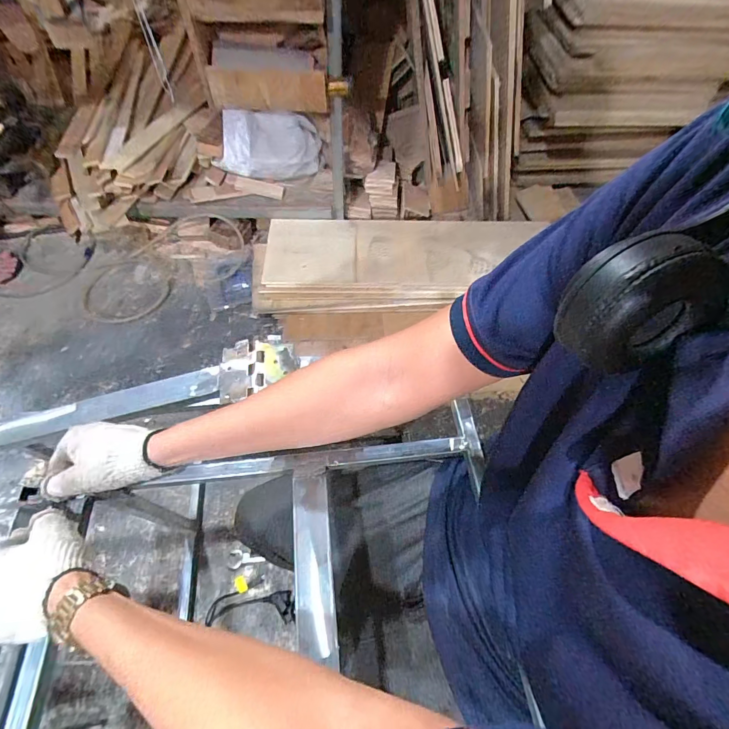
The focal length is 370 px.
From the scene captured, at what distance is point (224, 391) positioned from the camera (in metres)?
0.447

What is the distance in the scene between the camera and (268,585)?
676 millimetres

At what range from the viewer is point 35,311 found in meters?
0.978

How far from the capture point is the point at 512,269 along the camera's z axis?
0.282 m

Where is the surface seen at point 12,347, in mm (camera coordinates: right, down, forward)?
(-851, -41, 905)

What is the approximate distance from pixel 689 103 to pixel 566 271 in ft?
3.620

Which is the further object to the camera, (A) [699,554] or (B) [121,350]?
(B) [121,350]

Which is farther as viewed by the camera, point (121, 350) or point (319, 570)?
point (121, 350)

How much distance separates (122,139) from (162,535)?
36.82 inches

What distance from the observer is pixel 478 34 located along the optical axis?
0.850 metres

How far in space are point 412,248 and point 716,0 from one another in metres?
0.750

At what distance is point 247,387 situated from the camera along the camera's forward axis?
44.2 cm

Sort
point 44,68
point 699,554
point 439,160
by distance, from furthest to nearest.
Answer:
point 44,68 > point 439,160 > point 699,554

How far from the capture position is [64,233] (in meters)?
1.077

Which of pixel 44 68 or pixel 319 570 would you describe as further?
pixel 44 68

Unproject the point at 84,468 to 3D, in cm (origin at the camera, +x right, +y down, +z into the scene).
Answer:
(-27.9, 10.3, 37.3)

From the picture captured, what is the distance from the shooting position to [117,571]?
2.212 ft

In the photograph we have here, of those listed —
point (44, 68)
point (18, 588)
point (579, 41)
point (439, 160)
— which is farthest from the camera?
point (44, 68)

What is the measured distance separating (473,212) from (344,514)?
3.273ft

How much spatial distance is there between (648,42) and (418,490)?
103.4cm

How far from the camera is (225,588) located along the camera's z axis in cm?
66.8

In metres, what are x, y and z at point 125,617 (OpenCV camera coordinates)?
(-0.180, 0.191, 0.282)

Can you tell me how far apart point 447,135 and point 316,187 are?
14.81 inches
